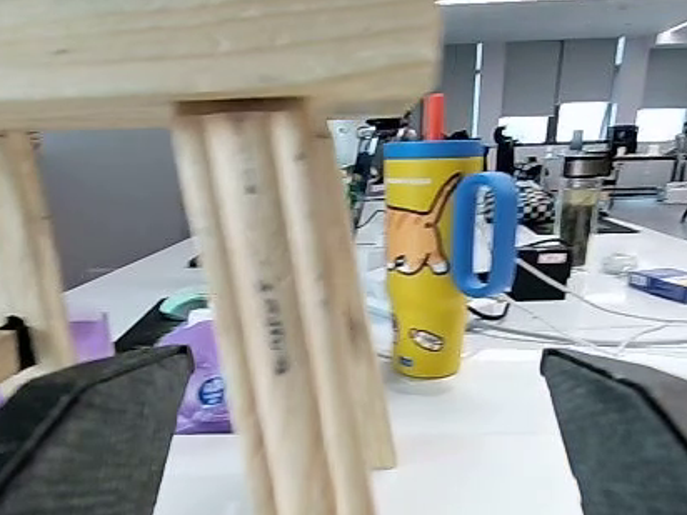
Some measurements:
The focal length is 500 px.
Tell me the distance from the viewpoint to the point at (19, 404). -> 65 mm
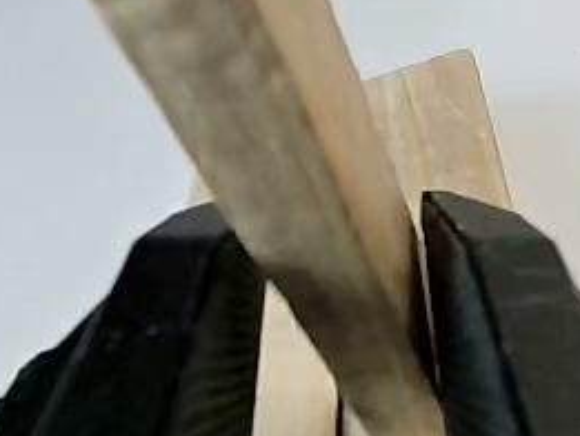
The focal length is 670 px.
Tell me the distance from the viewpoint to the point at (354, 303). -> 71 mm
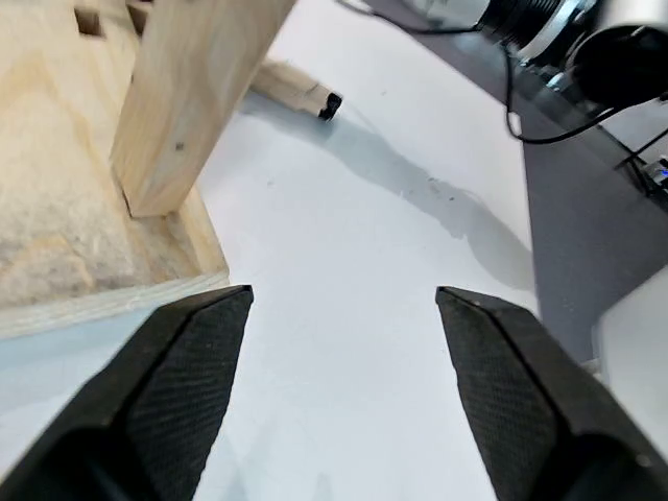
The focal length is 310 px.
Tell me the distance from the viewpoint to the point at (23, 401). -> 113 mm
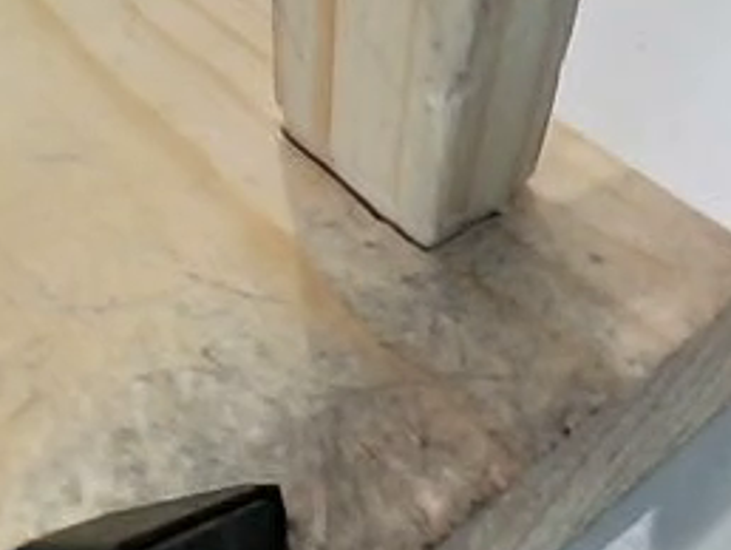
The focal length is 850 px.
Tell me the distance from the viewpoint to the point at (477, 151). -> 123 mm
